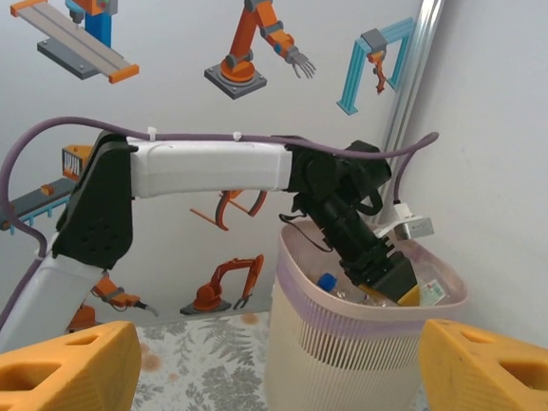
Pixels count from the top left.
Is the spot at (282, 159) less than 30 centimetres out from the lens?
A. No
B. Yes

A

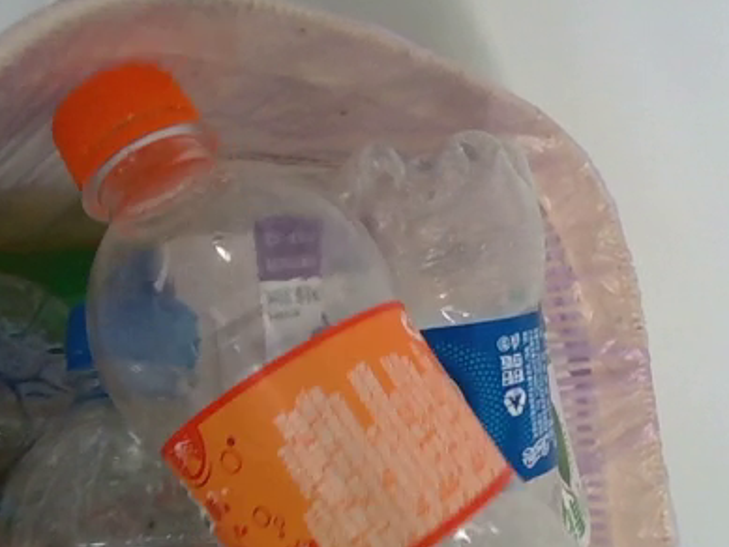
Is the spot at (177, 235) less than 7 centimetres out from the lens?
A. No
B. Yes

A

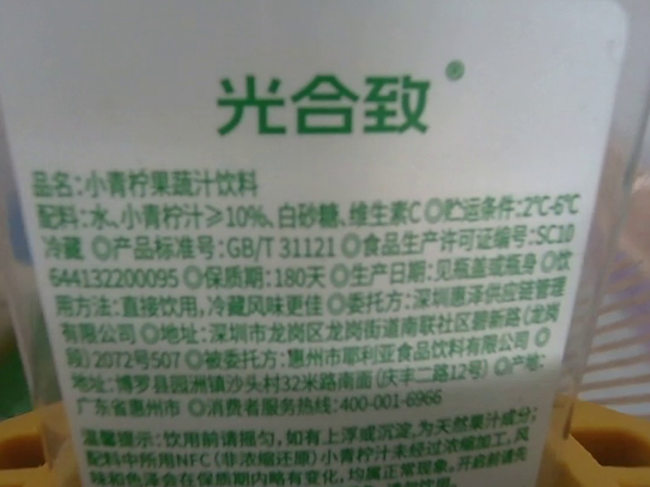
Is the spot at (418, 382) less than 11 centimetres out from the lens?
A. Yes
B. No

A

